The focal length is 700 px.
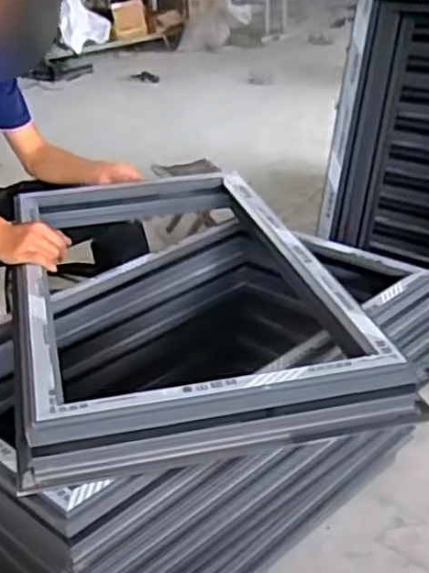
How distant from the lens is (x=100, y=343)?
5.114ft

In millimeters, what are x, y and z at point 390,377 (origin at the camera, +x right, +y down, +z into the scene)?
(231, 123, 916)

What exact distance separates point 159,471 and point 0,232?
0.59 metres

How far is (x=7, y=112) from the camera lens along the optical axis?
1745 mm

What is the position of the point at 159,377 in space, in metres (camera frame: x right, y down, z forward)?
(-0.133, 0.226, 1.684)

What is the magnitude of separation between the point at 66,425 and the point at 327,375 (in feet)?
1.11

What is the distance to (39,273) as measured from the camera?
3.873 ft

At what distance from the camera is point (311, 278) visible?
1.14 m

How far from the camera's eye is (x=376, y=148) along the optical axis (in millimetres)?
2080

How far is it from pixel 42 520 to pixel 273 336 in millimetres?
950

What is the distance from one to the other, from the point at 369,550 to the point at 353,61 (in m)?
1.25

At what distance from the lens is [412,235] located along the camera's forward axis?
217.9 cm

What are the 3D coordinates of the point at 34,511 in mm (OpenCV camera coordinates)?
(-224, 278, 826)

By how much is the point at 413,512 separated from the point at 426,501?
5.1 cm

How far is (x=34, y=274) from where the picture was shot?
117.0 centimetres

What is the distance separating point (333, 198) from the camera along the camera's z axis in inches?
80.10

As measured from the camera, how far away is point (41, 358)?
37.03 inches
